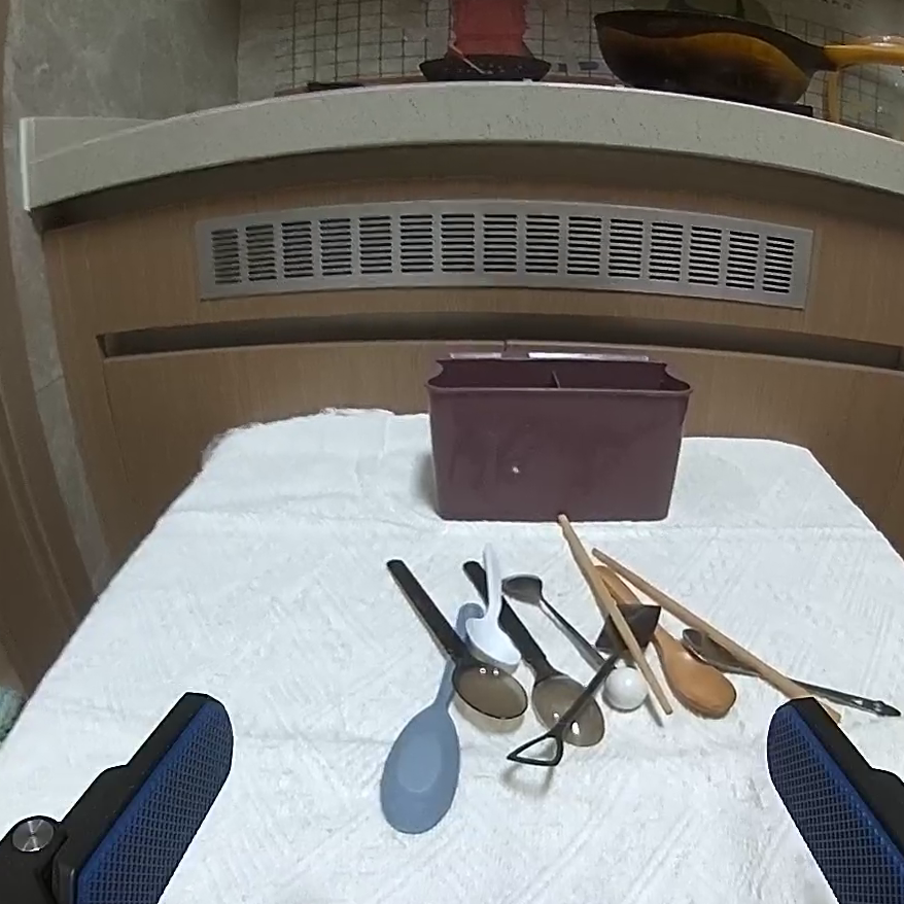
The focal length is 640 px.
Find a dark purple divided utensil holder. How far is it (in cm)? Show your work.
Location: (557, 452)
Edge pixels: (430, 436), (681, 440)
Span in the image = sqrt((681 - 430)^2 + (440 - 436)^2) = 251 px
Physical span: about 18.0 cm
Depth = focal length * physical span / span in the image = 640 * 18.0 / 251 = 45.9 cm
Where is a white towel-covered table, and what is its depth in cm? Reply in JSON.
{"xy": [289, 895], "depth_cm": 21.2}
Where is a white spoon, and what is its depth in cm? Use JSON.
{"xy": [495, 627], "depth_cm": 36.0}
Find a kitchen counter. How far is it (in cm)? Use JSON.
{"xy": [392, 133], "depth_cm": 46.3}
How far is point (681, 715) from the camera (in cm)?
30.6
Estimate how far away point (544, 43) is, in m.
0.874
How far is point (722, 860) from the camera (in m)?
0.229
